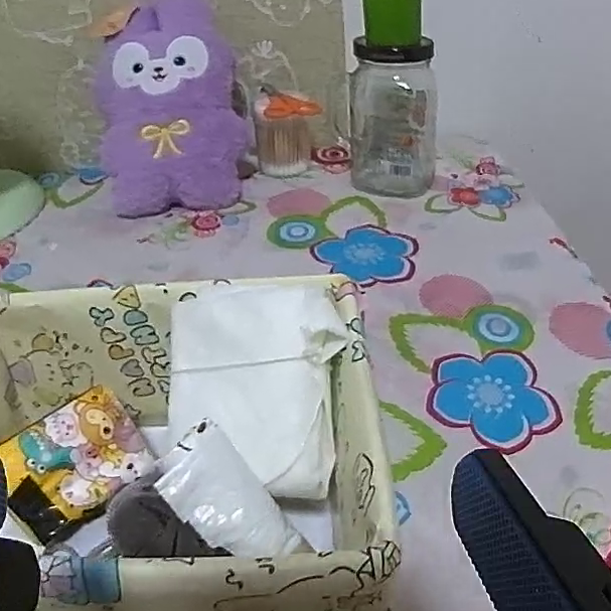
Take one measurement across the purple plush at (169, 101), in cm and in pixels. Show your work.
True size ≈ 12.8 cm
Endpoints: (98, 108), (231, 95)
Apparent size = √((231 - 98)² + (108 - 95)²) = 134 px
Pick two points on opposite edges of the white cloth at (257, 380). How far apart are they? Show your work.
True size ≈ 7.8 cm
Endpoints: (254, 472), (261, 285)
Apparent size = √((261 - 254)² + (472 - 285)²) = 187 px
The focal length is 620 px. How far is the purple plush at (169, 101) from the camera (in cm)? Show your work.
Depth = focal length · true size / apparent size = 620 · 12.8 / 134 = 59.2 cm
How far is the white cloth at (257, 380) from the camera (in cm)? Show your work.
Depth = focal length · true size / apparent size = 620 · 7.8 / 187 = 25.9 cm
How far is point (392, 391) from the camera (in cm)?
35.9
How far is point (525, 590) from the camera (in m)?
0.078
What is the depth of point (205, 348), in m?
0.268
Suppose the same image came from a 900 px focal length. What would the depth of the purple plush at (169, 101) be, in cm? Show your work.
Depth = focal length · true size / apparent size = 900 · 12.8 / 134 = 86.0 cm
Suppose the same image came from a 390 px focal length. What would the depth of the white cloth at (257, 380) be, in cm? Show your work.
Depth = focal length · true size / apparent size = 390 · 7.8 / 187 = 16.3 cm
